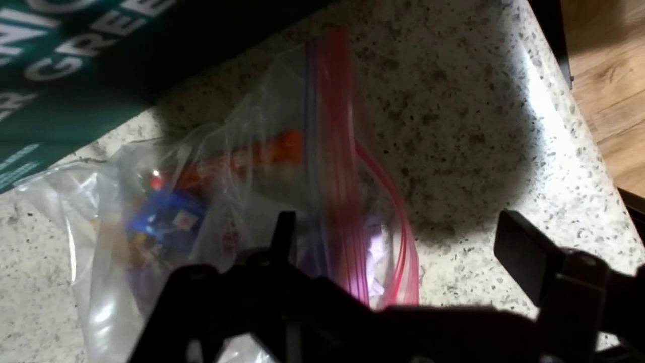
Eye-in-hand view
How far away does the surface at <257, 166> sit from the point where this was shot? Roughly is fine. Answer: Around 251 mm.
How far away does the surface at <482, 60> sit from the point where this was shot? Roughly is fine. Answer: Around 220 mm.
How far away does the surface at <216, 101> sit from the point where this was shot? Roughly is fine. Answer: Around 253 mm.
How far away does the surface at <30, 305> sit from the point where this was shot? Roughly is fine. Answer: Around 324 mm.
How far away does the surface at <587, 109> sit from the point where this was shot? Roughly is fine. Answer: Around 980 mm.
